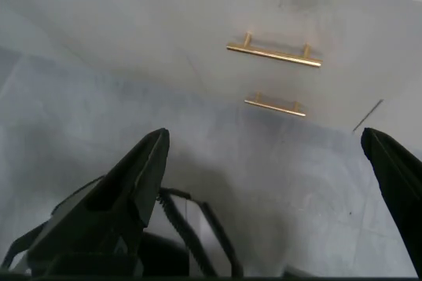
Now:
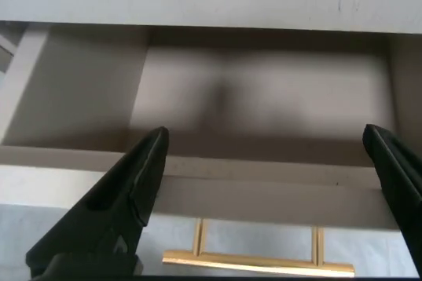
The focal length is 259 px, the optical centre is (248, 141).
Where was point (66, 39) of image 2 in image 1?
out of view
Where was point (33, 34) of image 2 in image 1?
out of view
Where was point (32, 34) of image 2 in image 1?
out of view
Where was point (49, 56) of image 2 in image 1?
out of view
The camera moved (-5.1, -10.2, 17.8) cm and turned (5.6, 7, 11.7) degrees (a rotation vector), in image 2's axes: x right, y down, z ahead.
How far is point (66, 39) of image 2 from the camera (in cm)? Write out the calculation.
In image 1: out of view, so can't triangulate
Estimated depth: about 21.6 cm
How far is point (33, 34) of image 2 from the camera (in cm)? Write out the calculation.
In image 1: out of view, so can't triangulate
Estimated depth: about 19.7 cm
